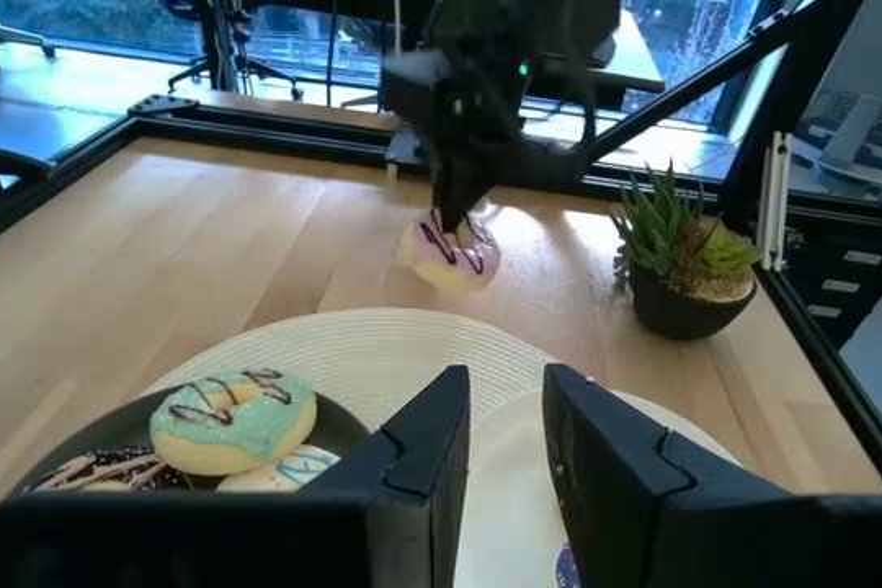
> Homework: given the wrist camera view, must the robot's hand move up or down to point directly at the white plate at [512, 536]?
Down, as the camera sees it.
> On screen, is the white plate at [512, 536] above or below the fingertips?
The white plate at [512, 536] appears below the fingertips in the shot.
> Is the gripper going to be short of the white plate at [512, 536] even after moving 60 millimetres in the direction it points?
yep
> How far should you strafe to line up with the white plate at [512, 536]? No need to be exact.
Looks like 18 millimetres to the right.
